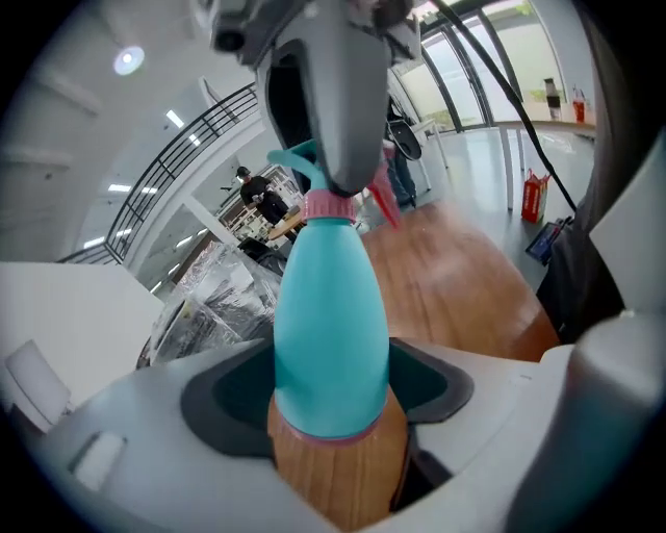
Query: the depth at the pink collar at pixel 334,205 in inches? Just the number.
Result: 2.9
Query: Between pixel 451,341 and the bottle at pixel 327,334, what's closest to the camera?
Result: bottle at pixel 327,334
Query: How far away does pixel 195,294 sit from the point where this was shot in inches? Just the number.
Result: 14.5
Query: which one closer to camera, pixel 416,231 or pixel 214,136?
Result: pixel 416,231
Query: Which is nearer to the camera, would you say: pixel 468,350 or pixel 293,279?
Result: pixel 293,279
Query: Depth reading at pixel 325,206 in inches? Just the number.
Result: 2.9
